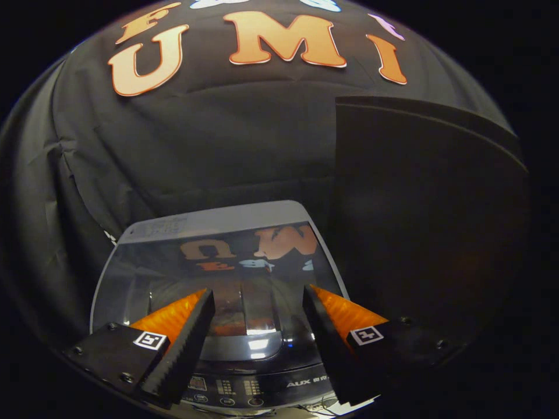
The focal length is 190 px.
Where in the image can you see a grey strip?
[217,223]

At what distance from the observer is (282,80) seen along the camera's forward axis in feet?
1.346

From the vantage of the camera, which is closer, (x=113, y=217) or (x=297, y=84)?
(x=297, y=84)

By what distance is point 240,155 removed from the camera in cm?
52.3

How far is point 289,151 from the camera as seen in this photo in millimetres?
538

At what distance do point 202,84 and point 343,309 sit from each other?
23.50 inches

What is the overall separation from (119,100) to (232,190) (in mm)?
539

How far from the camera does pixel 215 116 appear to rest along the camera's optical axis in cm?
44.5

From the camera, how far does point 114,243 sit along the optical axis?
61.7cm

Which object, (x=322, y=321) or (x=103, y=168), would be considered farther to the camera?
(x=103, y=168)

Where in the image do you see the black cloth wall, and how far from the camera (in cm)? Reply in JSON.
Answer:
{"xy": [205, 145], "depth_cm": 49.2}

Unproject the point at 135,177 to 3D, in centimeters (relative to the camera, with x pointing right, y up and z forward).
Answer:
(-49.5, 13.8, 51.9)

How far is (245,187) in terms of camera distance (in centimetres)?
58.5

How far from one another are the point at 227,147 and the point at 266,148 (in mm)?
110

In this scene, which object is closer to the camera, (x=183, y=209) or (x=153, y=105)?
(x=153, y=105)

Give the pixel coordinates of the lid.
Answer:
(223, 262)

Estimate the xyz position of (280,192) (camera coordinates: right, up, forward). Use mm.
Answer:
(5, 63, 611)

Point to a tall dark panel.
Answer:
(421, 215)

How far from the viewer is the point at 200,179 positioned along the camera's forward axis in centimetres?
55.3

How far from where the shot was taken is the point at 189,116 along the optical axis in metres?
0.430

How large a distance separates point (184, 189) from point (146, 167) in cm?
16.5
